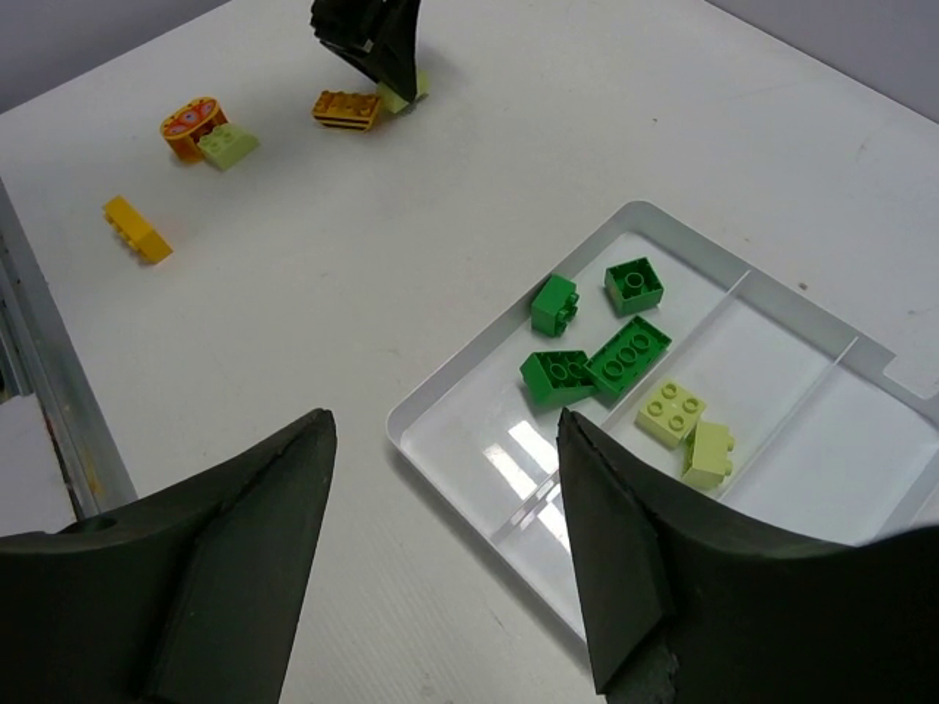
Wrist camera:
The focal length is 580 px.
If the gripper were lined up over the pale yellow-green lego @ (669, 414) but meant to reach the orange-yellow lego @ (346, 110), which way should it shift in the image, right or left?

left

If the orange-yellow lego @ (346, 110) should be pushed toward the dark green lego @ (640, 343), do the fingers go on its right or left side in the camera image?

left

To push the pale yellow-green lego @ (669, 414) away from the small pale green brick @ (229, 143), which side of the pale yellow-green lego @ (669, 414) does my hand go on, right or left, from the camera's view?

left

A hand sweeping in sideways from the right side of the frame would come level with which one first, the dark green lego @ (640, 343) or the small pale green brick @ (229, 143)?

the dark green lego

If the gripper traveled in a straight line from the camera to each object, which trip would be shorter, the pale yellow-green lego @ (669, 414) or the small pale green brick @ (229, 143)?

the pale yellow-green lego

